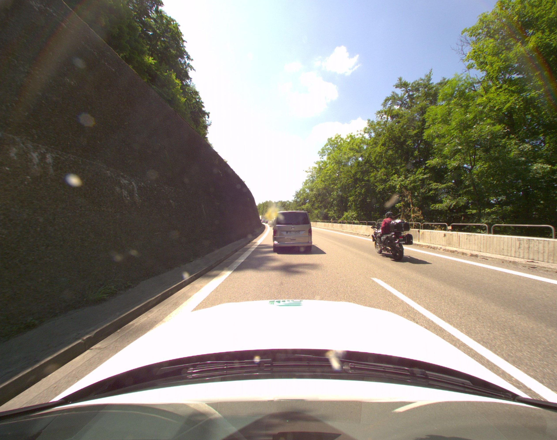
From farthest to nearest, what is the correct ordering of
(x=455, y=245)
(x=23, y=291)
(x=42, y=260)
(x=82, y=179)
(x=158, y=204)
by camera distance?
(x=455, y=245)
(x=158, y=204)
(x=82, y=179)
(x=42, y=260)
(x=23, y=291)

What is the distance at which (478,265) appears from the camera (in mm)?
6530

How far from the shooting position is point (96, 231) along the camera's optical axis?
13.8 feet

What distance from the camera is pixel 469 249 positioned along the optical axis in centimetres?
881

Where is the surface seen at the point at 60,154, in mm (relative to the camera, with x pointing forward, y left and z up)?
(3923, 3932, 1171)

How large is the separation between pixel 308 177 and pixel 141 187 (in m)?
65.4

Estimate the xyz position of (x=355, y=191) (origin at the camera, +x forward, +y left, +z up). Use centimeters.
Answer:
(3391, -1248, 454)

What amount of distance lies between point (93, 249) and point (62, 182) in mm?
1251

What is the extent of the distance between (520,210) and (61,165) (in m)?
21.6

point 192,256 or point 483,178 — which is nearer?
point 192,256

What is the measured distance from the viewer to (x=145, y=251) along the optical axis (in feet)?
17.5

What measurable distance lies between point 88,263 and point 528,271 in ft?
33.8

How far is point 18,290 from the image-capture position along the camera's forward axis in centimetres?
281

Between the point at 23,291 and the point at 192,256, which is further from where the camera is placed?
the point at 192,256

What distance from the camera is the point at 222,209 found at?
43.8 ft

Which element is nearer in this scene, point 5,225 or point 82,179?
point 5,225

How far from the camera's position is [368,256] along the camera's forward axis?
8.50 meters

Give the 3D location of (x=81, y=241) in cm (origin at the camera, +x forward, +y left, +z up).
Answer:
(384, 348, -37)

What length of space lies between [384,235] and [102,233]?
8598mm

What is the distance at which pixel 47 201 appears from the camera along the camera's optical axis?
3.48 meters

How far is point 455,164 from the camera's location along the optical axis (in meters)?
12.8

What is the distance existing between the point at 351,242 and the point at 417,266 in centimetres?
728

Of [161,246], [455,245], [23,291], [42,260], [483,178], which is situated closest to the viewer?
[23,291]
